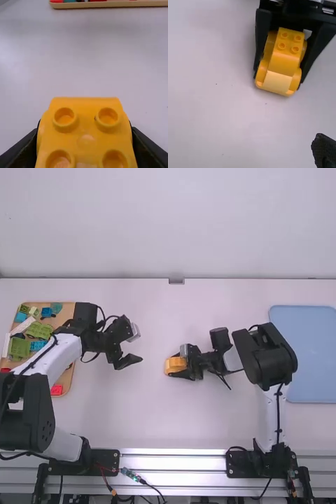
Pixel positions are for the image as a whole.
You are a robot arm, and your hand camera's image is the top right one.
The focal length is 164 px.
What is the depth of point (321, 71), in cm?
25.0
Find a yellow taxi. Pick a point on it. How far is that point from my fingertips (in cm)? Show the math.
Where the fingertips would meet: pixel (233, 142), depth ≈ 9.5 cm
Yellow taxi: pixel (285, 58), depth ≈ 19.2 cm
Ahead = object depth - fingertip depth = 19.2 - 9.5 = 9.7 cm
Right of the fingertips ≈ 6.2 cm
Down from the fingertips ≈ -6.4 cm
Total distance = √(ahead² + right² + down²) = √(9.7² + 6.2² + (-6.4)²) = 13.2 cm
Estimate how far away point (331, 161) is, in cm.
7.7
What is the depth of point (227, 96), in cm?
23.4
